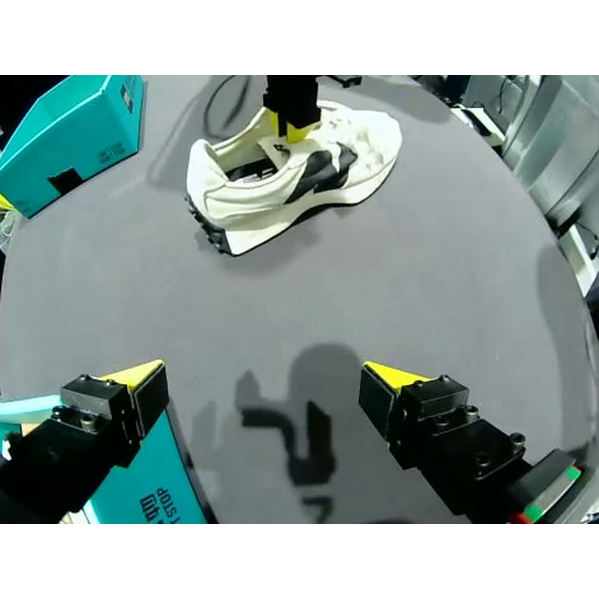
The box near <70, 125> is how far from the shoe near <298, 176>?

Estimated: 37.2 cm.

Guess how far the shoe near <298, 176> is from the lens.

Estimated at 23.6 cm.

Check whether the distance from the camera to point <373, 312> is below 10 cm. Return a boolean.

False

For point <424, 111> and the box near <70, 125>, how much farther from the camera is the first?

Just about 15.2 cm.

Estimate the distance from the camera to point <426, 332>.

Estimated at 25.9 cm.

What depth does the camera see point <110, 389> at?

I'd say 6.2 cm.

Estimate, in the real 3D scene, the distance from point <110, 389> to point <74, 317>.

About 30.8 cm.

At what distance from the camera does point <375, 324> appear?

Looks like 26.2 cm.

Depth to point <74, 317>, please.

Somewhere near 26.1 cm.

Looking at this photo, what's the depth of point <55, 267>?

Approximately 28.3 cm.

